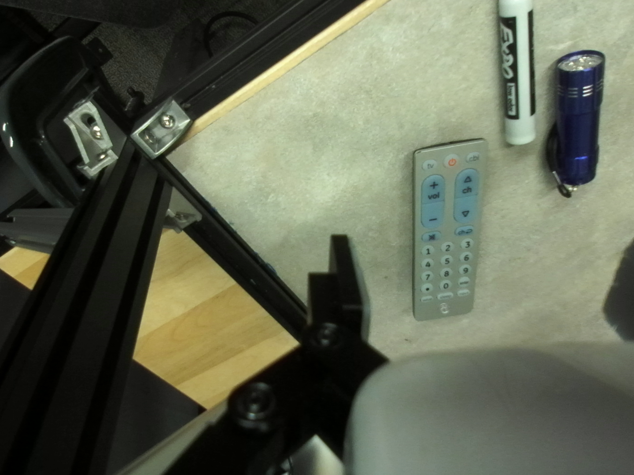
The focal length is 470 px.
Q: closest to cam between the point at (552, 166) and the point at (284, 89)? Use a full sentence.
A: When the point at (552, 166) and the point at (284, 89) are compared by distance to the camera, the closer is the point at (284, 89).
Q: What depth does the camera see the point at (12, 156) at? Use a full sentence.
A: The point at (12, 156) lies at roughly 0.254 meters from the camera.
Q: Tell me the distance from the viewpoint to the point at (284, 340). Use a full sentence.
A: The distance from the camera to the point at (284, 340) is 0.423 meters.
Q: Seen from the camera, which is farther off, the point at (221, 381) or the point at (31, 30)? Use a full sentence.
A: Comparing the point at (221, 381) with the point at (31, 30), the object at greater depth is the point at (31, 30).
